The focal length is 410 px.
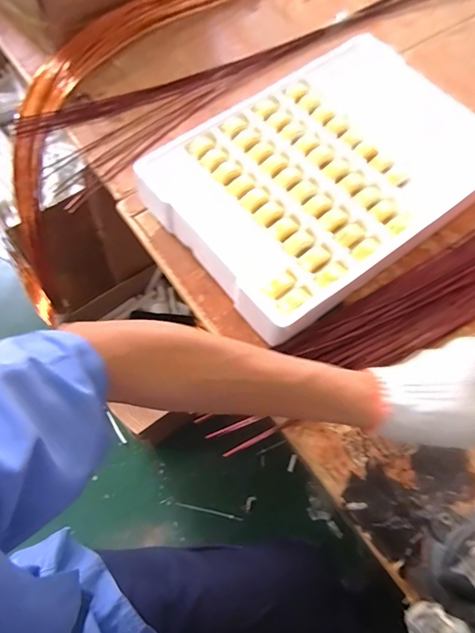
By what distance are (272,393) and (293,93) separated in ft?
1.532

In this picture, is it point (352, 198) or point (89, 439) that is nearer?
point (89, 439)

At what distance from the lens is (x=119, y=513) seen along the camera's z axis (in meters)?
1.047

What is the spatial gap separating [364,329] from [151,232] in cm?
30.9

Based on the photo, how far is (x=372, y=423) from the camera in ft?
1.011

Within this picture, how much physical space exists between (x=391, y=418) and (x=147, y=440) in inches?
39.01

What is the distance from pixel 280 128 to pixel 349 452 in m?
0.427

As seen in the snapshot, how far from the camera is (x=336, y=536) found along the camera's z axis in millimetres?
1067

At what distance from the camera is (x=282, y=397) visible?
1.060ft

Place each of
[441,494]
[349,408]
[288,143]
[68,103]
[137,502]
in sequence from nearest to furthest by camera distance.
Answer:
[349,408], [441,494], [288,143], [68,103], [137,502]

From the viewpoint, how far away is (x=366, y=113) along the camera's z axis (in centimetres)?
60.5

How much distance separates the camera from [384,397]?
0.305m

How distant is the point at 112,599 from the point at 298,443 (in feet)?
1.017

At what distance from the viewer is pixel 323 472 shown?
44.1 cm

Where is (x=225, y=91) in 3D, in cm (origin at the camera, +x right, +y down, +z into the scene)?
(-2.3, -35.0, 69.9)

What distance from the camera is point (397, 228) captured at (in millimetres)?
525

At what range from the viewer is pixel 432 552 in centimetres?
40.8

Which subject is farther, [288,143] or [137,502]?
[137,502]

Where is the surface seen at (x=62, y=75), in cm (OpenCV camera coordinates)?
(-28.0, -37.4, 67.4)

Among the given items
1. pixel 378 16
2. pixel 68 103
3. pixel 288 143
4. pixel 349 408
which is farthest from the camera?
pixel 378 16

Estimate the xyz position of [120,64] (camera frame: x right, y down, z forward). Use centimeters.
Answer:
(-19.7, -40.6, 71.3)

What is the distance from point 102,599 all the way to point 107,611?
16 mm
